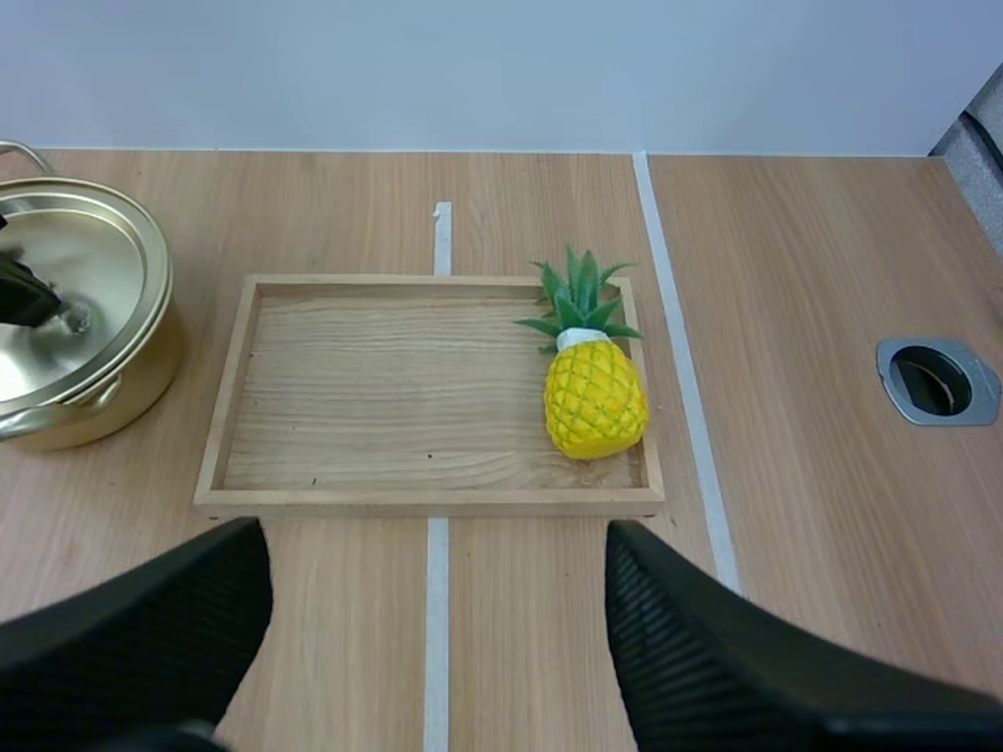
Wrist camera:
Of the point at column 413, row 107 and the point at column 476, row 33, the point at column 476, row 33 is higher.
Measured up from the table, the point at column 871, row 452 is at 0 mm.
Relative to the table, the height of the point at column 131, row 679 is 264 mm.
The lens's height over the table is 351 mm.
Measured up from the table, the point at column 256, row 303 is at 17 mm.
